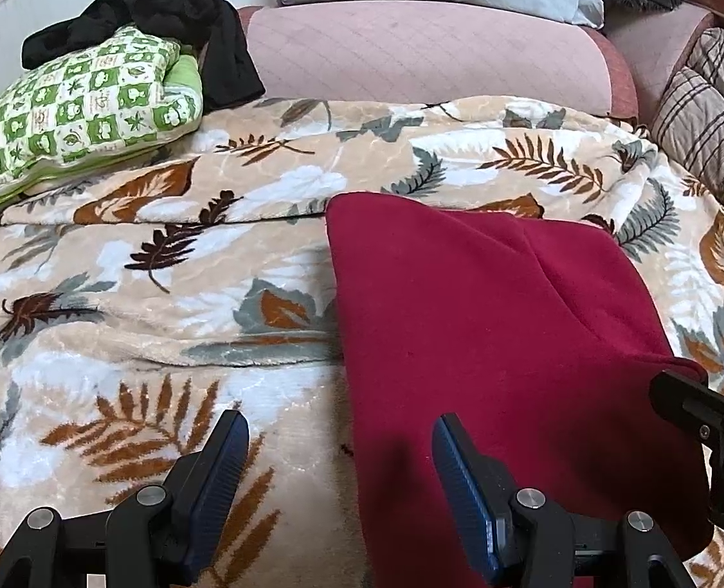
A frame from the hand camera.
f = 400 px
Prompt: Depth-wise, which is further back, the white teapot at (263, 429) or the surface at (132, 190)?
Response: Can't see any white teapot.

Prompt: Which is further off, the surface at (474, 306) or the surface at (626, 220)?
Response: The surface at (626, 220).

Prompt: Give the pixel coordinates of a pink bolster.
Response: (421, 55)

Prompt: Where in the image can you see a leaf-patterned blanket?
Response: (99, 318)

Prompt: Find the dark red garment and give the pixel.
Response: (497, 370)

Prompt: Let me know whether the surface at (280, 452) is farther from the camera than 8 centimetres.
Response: Yes.

